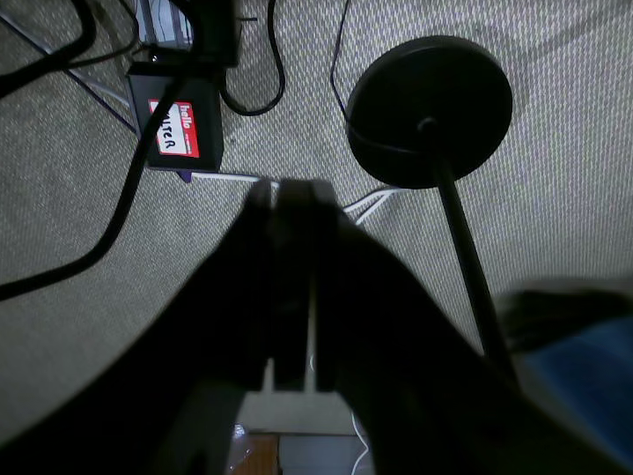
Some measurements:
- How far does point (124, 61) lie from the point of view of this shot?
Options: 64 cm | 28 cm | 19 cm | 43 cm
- 64 cm
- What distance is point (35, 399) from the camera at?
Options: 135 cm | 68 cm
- 135 cm
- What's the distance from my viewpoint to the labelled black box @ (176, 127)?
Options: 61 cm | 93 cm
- 61 cm
